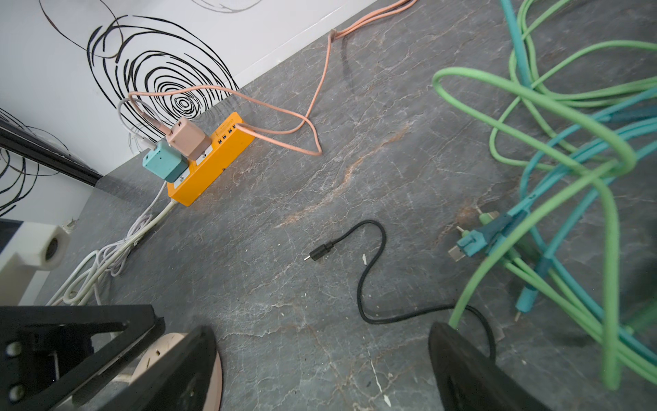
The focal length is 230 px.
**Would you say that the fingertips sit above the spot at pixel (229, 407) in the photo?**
Yes.

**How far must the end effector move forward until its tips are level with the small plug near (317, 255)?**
10.8 centimeters forward.

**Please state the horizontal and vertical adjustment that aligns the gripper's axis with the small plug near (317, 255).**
0.1 centimeters left / 4.9 centimeters down.

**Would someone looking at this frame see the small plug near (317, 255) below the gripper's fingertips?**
No.

